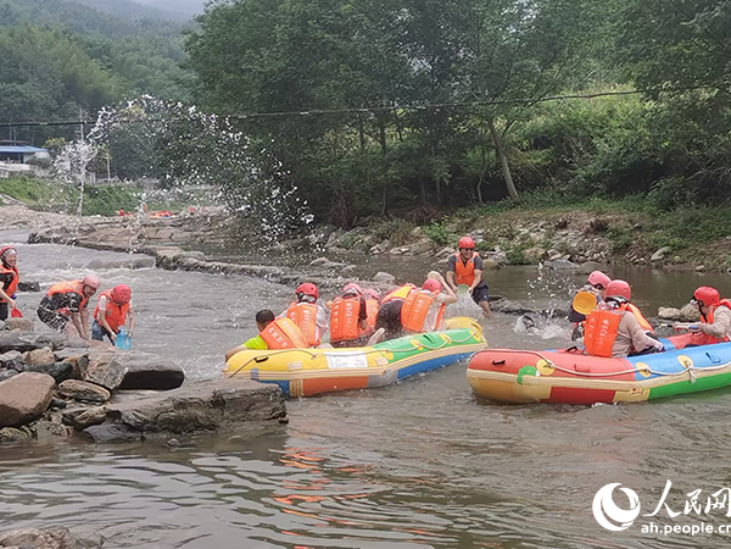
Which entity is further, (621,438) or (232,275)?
(232,275)

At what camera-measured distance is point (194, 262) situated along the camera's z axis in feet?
73.5

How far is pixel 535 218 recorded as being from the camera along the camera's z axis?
24350 mm

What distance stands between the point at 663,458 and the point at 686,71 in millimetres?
15134

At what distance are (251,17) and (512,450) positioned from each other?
1196 inches

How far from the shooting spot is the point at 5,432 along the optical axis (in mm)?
6659

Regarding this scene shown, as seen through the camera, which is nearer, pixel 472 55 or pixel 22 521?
pixel 22 521

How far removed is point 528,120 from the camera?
27457 mm

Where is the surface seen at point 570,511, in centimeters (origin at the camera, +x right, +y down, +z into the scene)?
(130, 150, 506)

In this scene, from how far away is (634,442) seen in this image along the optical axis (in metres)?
6.72

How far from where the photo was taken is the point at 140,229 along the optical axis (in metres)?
37.7

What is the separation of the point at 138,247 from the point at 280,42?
9208 millimetres

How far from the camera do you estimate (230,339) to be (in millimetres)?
12039

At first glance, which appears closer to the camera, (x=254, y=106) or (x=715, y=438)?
(x=715, y=438)

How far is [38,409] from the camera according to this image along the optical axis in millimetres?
6868

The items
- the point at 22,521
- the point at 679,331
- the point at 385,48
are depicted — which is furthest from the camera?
the point at 385,48

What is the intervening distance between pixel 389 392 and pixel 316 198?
81.0 ft

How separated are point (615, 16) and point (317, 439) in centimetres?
1833

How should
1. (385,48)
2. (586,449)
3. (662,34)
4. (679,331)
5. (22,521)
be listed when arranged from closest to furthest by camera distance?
(22,521) → (586,449) → (679,331) → (662,34) → (385,48)

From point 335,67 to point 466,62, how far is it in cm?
476

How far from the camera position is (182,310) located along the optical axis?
1494cm

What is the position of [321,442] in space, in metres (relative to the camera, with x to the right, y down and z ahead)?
(-0.38, 1.43, 6.76)

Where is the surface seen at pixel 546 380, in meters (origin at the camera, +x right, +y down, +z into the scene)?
(1.82, 1.06, 8.06)
